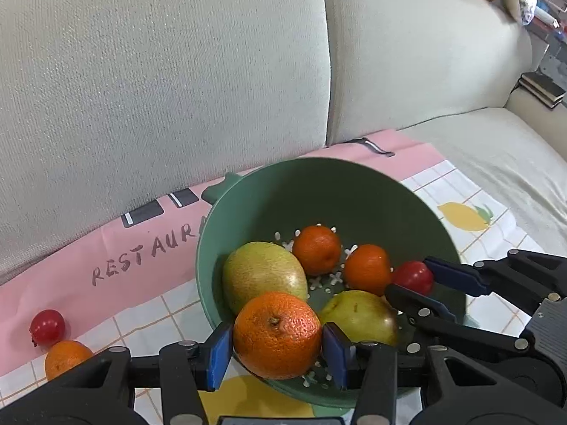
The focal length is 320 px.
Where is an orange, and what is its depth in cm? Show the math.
Position in the image: (277, 330)
Endpoints: (277, 291), (277, 379)
Span in pixels = 379 - 291 = 88 px
Physical span ≈ 4.0 cm
Depth = focal length * physical span / span in pixels = 320 * 4.0 / 88 = 14.5 cm
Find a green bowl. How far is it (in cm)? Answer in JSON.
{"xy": [289, 196], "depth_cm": 27.4}
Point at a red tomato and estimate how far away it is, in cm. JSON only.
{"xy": [48, 326], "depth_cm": 20.9}
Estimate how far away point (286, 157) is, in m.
0.411
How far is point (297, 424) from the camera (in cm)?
6.1
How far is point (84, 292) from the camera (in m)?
0.251
